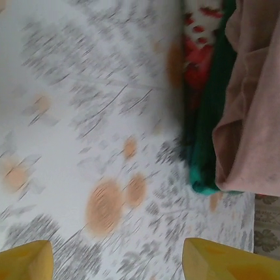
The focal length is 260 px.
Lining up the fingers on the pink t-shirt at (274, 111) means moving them 121 millimeters right and 19 millimeters up.
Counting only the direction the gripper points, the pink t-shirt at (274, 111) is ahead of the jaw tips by 119 millimeters.
